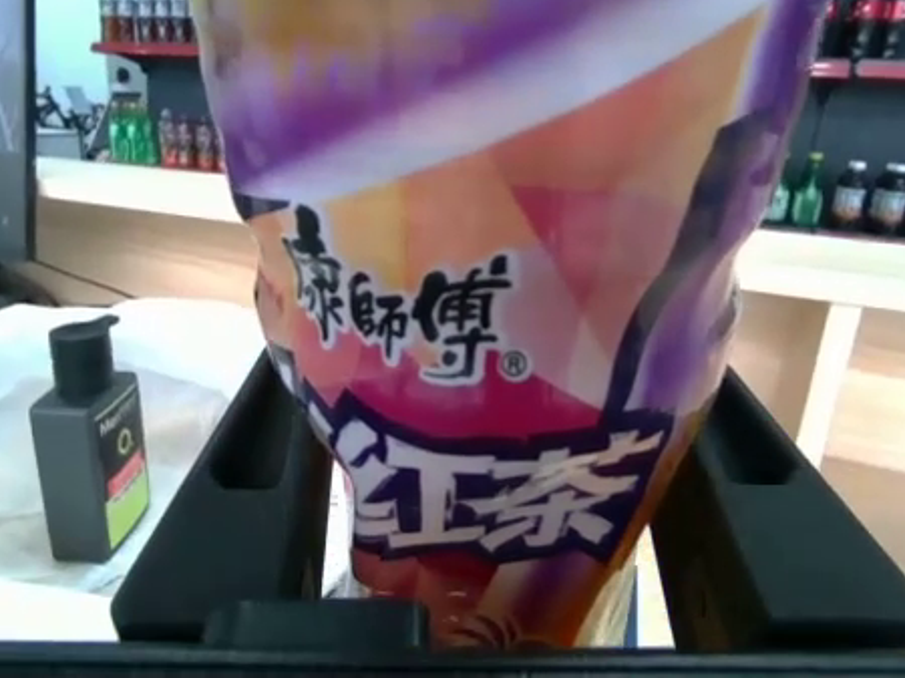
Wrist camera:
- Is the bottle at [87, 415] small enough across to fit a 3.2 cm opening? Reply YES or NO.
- NO
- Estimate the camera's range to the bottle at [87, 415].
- approx. 35.8 cm
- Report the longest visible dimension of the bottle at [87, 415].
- approx. 13.7 cm
